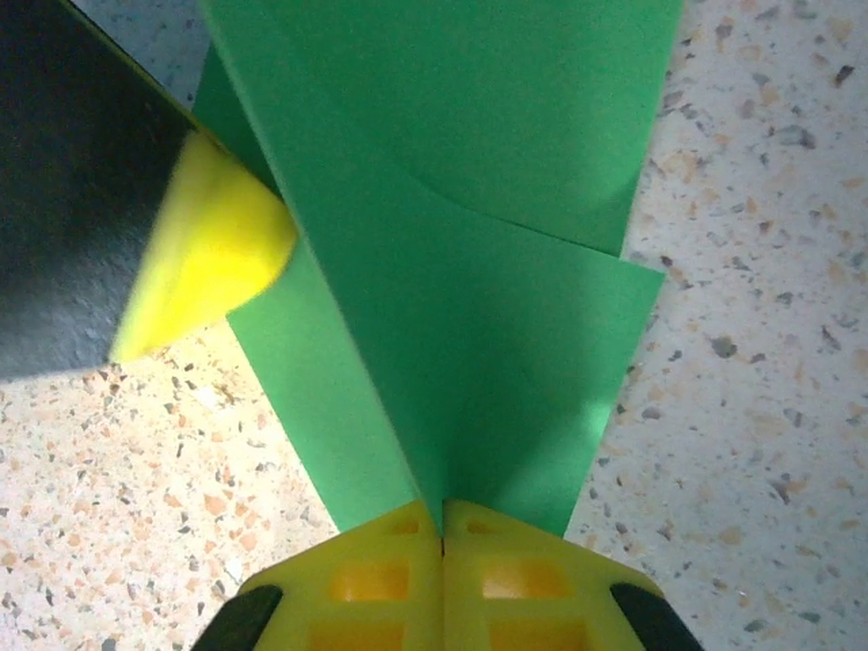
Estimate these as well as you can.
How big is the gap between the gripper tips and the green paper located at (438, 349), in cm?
3.1cm
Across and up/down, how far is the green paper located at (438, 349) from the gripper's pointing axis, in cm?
left: 0.1cm, up: 2.7cm
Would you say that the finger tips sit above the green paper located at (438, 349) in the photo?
no
